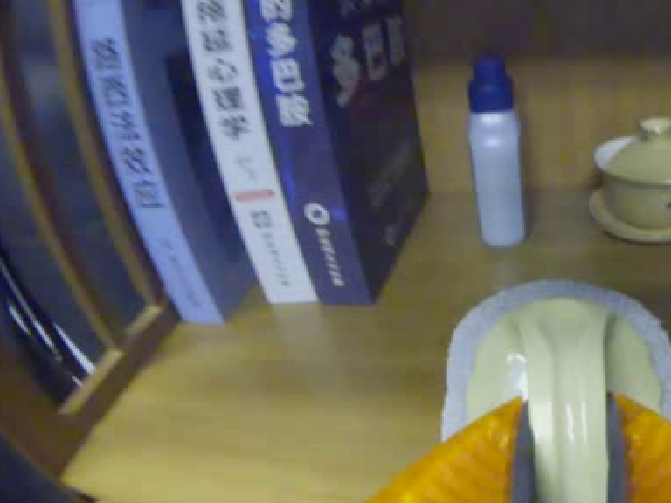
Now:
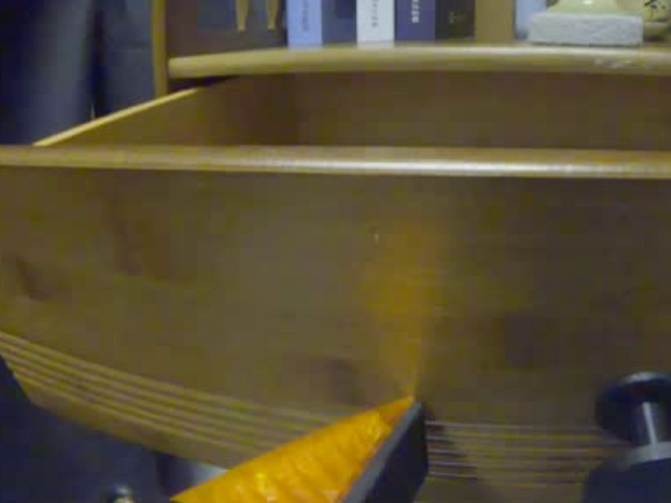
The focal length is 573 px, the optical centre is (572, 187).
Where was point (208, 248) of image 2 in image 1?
out of view
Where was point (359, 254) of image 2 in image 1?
out of view
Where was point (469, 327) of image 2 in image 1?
out of view
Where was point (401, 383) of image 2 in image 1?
out of view
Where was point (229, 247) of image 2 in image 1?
out of view
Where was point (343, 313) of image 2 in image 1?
out of view
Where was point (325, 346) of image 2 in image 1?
out of view
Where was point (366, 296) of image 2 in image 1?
out of view
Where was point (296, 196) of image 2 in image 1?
out of view
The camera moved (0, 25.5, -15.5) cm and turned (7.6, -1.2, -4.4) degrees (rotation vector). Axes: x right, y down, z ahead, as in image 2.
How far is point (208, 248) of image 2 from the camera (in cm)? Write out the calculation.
Same point in image 1: out of view, so can't triangulate
Depth ≈ 12.7 cm
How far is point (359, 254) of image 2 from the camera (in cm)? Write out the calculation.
Same point in image 1: out of view, so can't triangulate
Depth ≈ 12.8 cm
